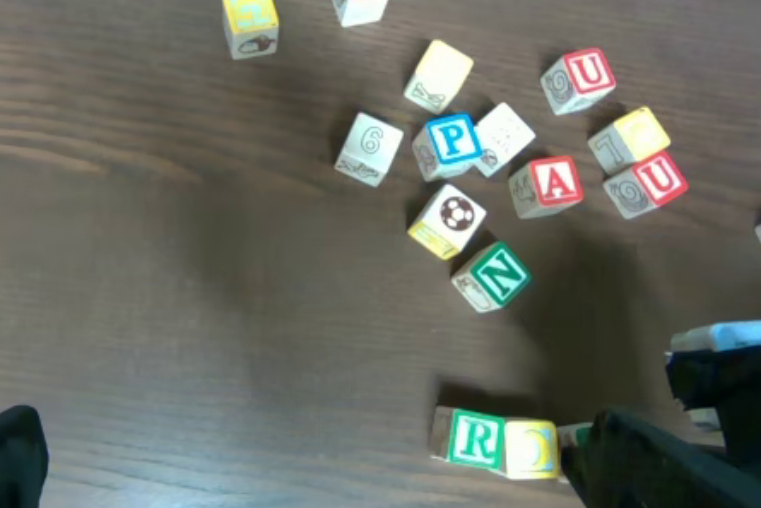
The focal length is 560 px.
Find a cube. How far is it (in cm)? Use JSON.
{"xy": [553, 185], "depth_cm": 34.0}
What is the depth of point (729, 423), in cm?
20.8
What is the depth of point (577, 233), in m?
0.368
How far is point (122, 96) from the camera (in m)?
0.351
